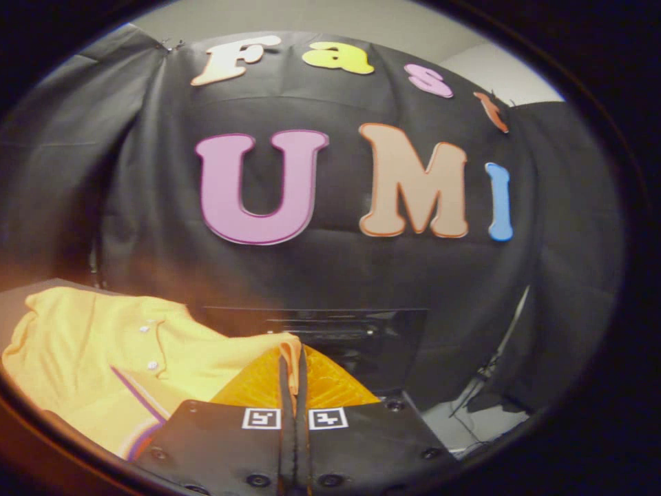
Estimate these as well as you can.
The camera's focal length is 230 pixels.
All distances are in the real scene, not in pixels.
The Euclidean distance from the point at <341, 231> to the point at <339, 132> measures 10.2 inches.
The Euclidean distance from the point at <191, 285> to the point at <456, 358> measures 32.0 inches.
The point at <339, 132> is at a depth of 17.6 inches.
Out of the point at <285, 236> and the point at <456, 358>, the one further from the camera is the point at <456, 358>.
